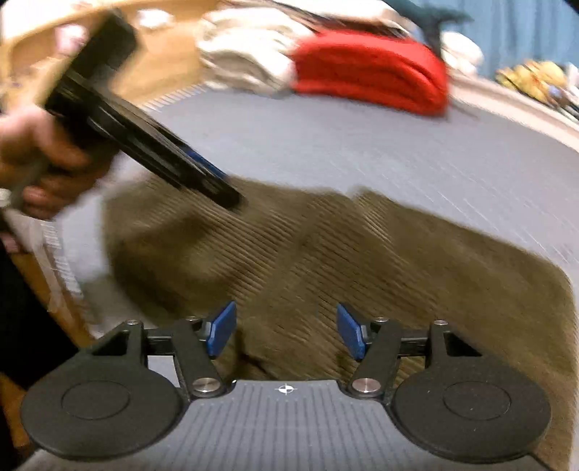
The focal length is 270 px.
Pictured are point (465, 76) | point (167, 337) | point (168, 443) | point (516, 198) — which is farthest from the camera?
point (465, 76)

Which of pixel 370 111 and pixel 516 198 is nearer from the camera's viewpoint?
pixel 516 198

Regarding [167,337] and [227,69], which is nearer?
[167,337]

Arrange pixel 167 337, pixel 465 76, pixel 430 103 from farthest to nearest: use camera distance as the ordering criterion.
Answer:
pixel 465 76 > pixel 430 103 > pixel 167 337

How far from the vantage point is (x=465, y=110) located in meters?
0.87

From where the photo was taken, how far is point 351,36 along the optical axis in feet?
2.43

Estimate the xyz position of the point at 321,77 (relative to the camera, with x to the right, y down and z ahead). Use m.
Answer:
(0.130, -0.645, 0.894)

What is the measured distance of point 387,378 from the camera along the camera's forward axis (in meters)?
0.06

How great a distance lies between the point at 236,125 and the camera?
28.50 inches

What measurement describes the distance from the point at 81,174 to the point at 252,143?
1.541 ft

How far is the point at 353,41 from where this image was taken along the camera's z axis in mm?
714

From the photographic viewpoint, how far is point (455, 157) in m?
0.53

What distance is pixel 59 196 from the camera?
17.8 centimetres

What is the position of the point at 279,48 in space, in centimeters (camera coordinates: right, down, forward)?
(-3.5, -83.0, 92.2)

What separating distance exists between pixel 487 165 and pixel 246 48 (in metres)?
1.04

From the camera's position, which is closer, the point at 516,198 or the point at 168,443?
the point at 168,443

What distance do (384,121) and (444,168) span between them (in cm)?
30.0

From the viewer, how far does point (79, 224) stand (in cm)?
41.4

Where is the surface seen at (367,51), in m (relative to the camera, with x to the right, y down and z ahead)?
(0.264, -0.637, 0.696)

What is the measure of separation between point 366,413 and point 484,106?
146.8 centimetres

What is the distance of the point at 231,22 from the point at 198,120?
675 mm

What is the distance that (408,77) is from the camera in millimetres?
682

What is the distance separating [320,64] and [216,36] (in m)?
0.66
